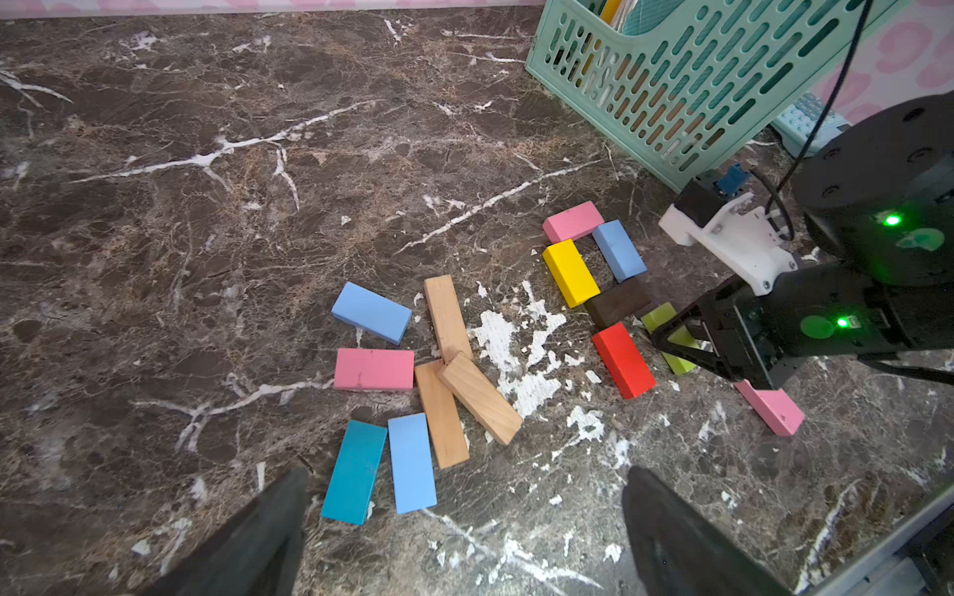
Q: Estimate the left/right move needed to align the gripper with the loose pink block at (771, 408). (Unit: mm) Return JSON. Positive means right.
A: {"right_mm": 287}
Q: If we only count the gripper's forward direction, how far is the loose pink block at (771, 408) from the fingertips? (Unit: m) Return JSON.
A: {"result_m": 0.171}
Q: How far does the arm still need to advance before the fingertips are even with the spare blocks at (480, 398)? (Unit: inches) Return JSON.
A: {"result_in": 5.5}
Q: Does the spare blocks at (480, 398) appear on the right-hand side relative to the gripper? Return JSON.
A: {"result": true}
